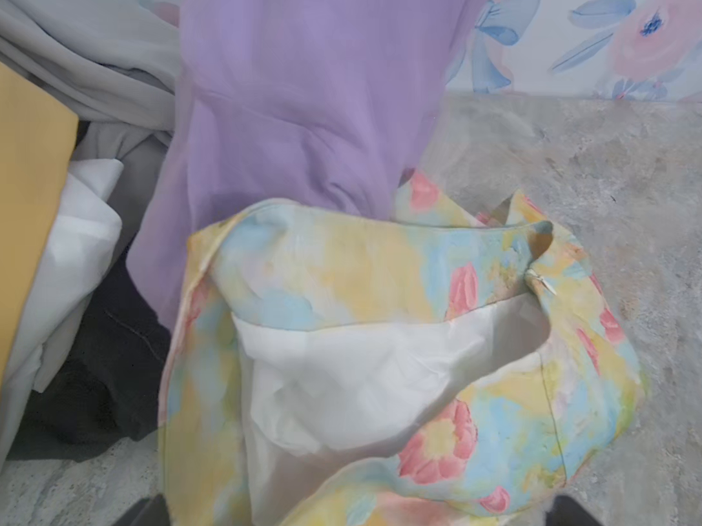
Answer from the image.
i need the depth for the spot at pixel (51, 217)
approximately 8.0 inches
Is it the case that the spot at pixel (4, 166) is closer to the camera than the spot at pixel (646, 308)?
yes
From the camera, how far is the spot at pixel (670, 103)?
approximately 24.9 inches
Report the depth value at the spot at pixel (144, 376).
approximately 10.0 inches
